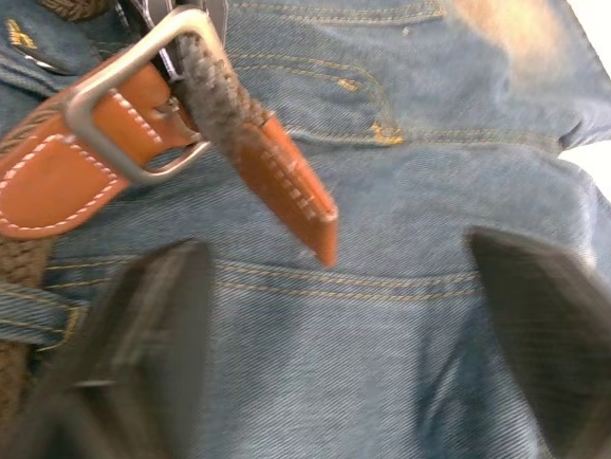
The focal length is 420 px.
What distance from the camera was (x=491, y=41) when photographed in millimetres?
241

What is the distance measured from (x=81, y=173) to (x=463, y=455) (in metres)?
0.15

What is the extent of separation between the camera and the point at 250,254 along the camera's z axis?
15.3 centimetres

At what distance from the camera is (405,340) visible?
163 mm

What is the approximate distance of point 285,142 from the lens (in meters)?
0.10

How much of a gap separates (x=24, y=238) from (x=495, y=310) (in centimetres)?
11.2

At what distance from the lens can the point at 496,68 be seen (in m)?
0.23

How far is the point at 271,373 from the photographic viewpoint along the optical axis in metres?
0.15

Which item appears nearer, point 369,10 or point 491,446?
point 491,446

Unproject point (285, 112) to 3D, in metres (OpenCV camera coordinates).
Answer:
(-0.008, -0.050, 0.175)

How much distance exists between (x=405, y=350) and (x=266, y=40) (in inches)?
5.83

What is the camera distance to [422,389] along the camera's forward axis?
0.16 meters

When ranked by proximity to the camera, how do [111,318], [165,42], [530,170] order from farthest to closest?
[530,170], [165,42], [111,318]

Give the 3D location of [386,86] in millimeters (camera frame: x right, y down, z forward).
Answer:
(41, -72, 205)

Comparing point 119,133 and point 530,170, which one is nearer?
point 119,133

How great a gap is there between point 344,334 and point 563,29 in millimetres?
330

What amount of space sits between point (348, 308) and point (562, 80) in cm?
26.3

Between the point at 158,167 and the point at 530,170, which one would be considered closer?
the point at 158,167

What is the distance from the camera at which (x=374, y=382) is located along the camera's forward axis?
155mm

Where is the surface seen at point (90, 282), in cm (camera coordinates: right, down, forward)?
(-6.5, 1.6, 12.4)

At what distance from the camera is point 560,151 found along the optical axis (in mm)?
258

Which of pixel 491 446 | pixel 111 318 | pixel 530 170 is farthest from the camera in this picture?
pixel 530 170

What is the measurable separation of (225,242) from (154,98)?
5.9cm
